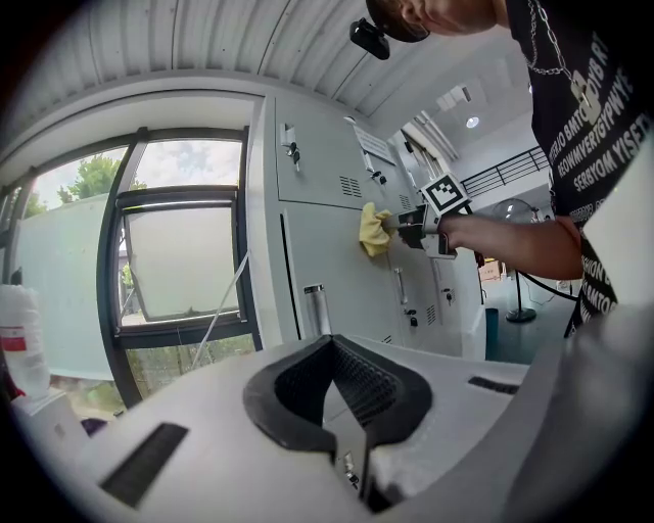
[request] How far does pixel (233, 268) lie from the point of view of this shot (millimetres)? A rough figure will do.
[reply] 892 mm.
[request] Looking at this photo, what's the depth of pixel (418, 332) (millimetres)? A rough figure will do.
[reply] 443 mm.
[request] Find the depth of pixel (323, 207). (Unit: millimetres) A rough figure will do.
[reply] 348 mm.
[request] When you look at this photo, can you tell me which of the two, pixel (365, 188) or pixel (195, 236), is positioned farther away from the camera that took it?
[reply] Pixel (195, 236).
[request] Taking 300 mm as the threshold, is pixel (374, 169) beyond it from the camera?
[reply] Yep.
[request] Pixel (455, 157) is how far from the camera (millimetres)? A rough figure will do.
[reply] 4583 mm.
